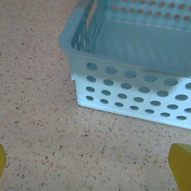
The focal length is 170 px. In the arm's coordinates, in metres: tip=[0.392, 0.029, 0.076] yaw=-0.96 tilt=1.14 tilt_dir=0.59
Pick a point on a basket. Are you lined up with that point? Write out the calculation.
Basket: pixel (137, 99)
Going straight down, the gripper lands at: (82, 178)
Offset right in the picture ≈ 0.048 m
Offset up in the picture ≈ 0.056 m
Picture right, in the arm's axes = (cos(yaw), sin(yaw)) = (cos(-0.96), sin(-0.96)) = (0.574, -0.819)
Picture up, in the arm's axes = (-sin(yaw), cos(yaw)) = (0.819, 0.574)
Move = offset right · picture right + offset up · picture up = 0.048 · (0.574, -0.819) + 0.056 · (0.819, 0.574) = (0.073, -0.007) m
New position = tip + move = (0.392, 0.029) + (0.073, -0.007) = (0.465, 0.022) m
Length of the move = √(0.073² + (-0.007)²) = 0.073 m
Lined up (within 0.02 m)? 0.073 ≥ 0.02, so no
